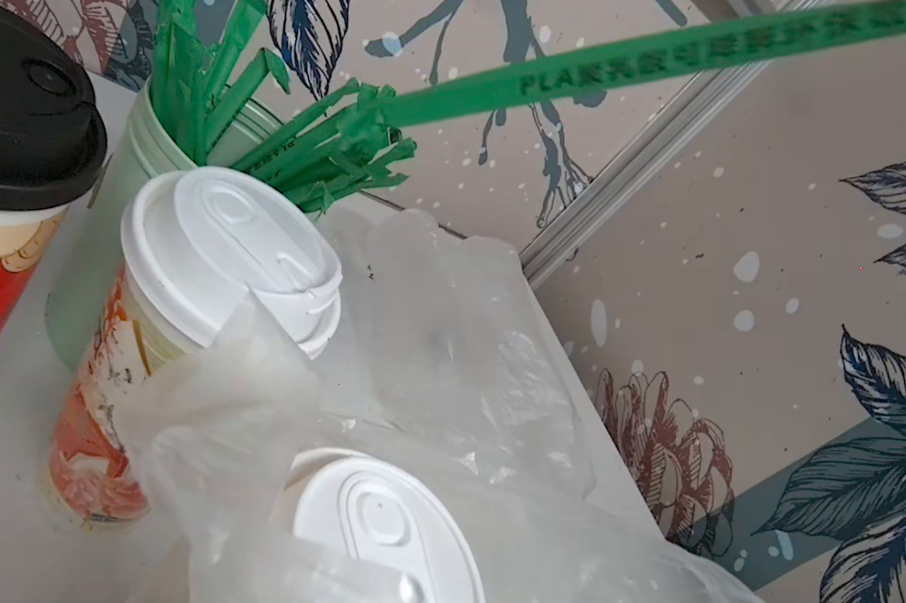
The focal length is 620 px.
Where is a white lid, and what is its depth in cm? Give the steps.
Position in the image: (216, 237)
Edges: (123, 248), (340, 269)
Apparent span = √((340 − 123)² + (269 − 248)²) = 218 px
Real span ≈ 8.2 cm
Distance = focal length × real span / apparent span = 620 × 8.2 / 218 = 23.3 cm
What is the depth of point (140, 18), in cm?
58.1
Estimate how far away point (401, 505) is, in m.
0.20
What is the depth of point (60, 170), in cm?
20.7
